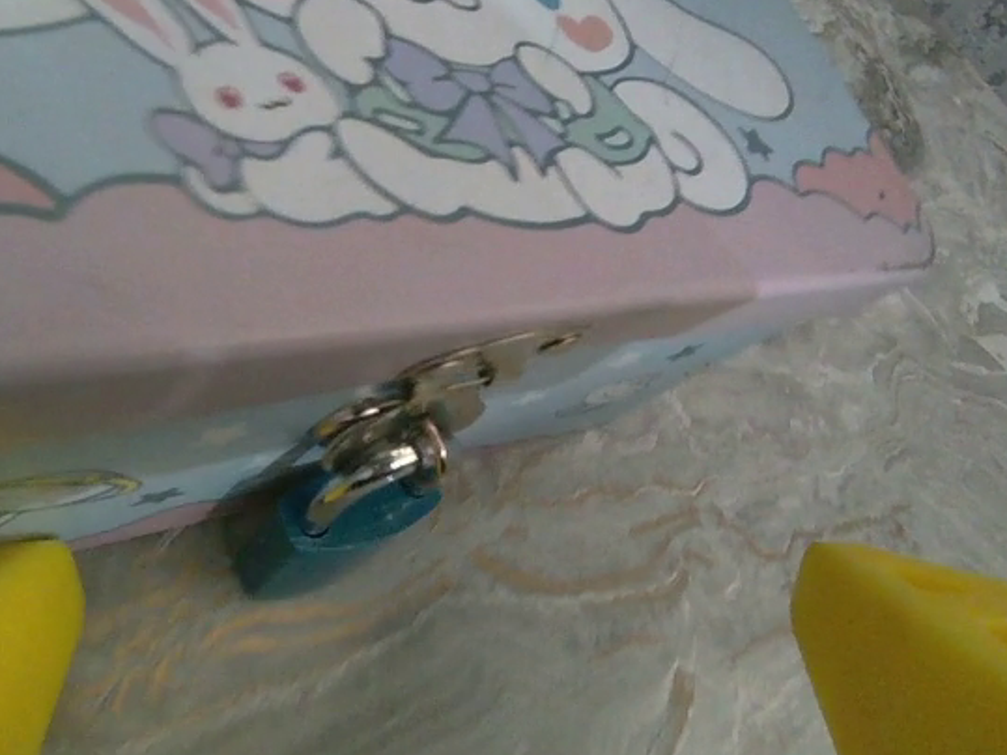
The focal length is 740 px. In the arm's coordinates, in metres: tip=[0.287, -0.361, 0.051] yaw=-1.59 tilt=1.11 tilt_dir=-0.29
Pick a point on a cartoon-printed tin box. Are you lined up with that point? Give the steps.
Cartoon-printed tin box: at (200, 144)
Spot straight below the gripper: (335, 628)
Offset right in the picture ≈ -0.042 m
Offset up in the picture ≈ 0.020 m
Picture right, in the arm's axes = (cos(yaw), sin(yaw)) = (cos(-1.59), sin(-1.59)) = (-0.019, -1.000)
Picture up, in the arm's axes = (-sin(yaw), cos(yaw)) = (1.000, -0.019)
Move = offset right × picture right + offset up × picture up = -0.042 × (-0.019, -1.000) + 0.020 × (1.000, -0.019) = (0.021, 0.042) m
New position = tip + move = (0.287, -0.361) + (0.021, 0.042) = (0.308, -0.319) m
Length of the move = √(0.021² + 0.042²) = 0.047 m
Lined up (within 0.02 m)? 0.047 ≥ 0.02, so no
